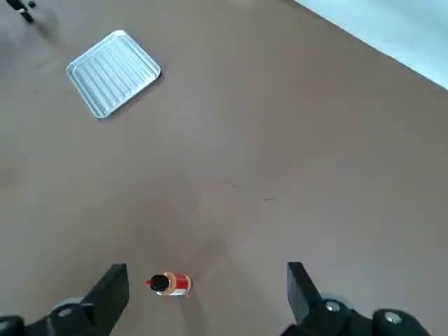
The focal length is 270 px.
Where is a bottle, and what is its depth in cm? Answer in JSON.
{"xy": [171, 284], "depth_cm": 38.8}
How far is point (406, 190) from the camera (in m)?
0.44
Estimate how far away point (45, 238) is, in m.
0.56
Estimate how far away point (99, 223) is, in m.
0.55
